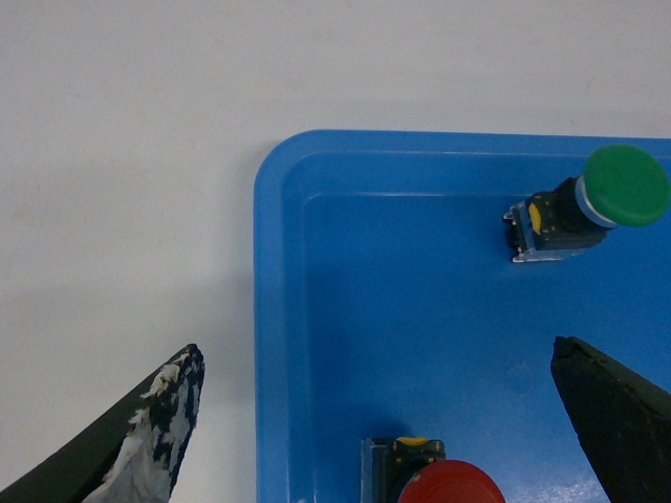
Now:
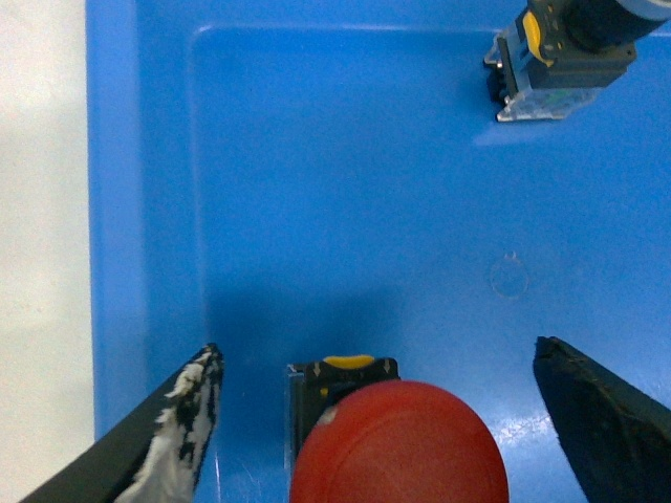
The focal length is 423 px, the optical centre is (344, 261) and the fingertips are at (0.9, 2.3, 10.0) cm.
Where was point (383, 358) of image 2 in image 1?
[435, 440]
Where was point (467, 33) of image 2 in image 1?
[492, 196]
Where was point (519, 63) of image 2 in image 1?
[527, 230]
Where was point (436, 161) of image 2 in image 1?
[469, 292]
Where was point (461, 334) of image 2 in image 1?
[485, 421]
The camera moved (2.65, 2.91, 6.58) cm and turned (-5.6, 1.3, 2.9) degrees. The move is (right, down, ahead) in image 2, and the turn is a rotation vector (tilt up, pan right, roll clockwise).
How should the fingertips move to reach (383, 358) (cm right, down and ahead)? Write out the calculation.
Match in image 1: (435, 440)
Lens distortion: small
Corrected for the turn = (435, 440) rotated by (5.6, -1.3, -2.9) degrees = (430, 388)
Parallax in x = 430 - 383 = 47 px
Pixels from centre = 430 - 344 = 86 px
Depth = (focal length × move right - pixels from centre × move ahead) / parallax = (423 × 2.65 - 86 × 6.58) / 47 = (1120.95 - 565.88) / 47 = 555.07 / 47 = 11.8 cm
Right of the camera = (x - centre x) × depth / focal length = (383 - 344) × 11.8 / 423 = 1.1 cm
Down from the camera = (y - centre y) × depth / focal length = (358 - 261) × 11.8 / 423 = 2.7 cm
Offset = (right, down, depth) - fingertips = (1.1, 2.7, 11.8) - (0.9, 2.3, 10.0) = (0.2, 0.4, 1.8) cm
Between the fingers? maybe
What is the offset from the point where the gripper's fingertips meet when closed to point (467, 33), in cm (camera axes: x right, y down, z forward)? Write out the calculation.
Match in image 1: (492, 196)
Lens distortion: small
Corrected for the turn = (492, 196) rotated by (5.6, -1.3, -2.9) degrees = (480, 146)
Parallax in y = 146 - 33 = 113 px
Pixels from centre = 146 - 261 = -115 px
Depth = (focal length × move down - pixels from centre × move ahead) / parallax = (423 × 2.91 - (-115) × 6.58) / 113 = (1230.93 - (-756.7)) / 113 = 1987.63 / 113 = 17.6 cm
Right of the camera = (x - centre x) × depth / focal length = (467 - 344) × 17.6 / 423 = 5.1 cm
Down from the camera = (y - centre y) × depth / focal length = (33 - 261) × 17.6 / 423 = -9.5 cm
Offset = (right, down, depth) - fingertips = (5.1, -9.5, 17.6) - (0.9, 2.3, 10.0) = (4.2, -11.8, 7.6) cm
Between the fingers? no
